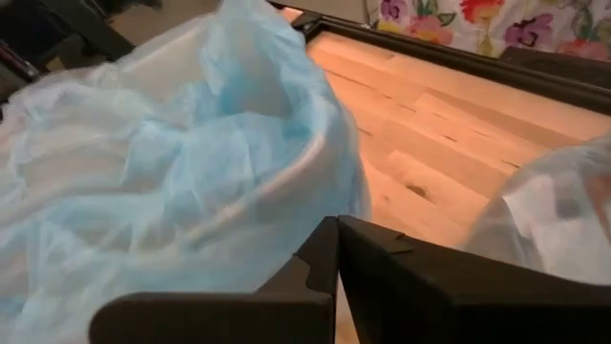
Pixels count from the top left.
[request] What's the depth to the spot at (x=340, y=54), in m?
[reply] 0.646 m
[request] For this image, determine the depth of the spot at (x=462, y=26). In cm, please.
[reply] 133.5 cm
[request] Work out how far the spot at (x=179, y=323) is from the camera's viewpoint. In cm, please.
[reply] 3.6 cm
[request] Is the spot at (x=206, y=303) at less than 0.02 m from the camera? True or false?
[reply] false
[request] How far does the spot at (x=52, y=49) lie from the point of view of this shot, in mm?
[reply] 2728 mm
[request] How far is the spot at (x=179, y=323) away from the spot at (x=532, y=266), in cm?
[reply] 30.9 cm
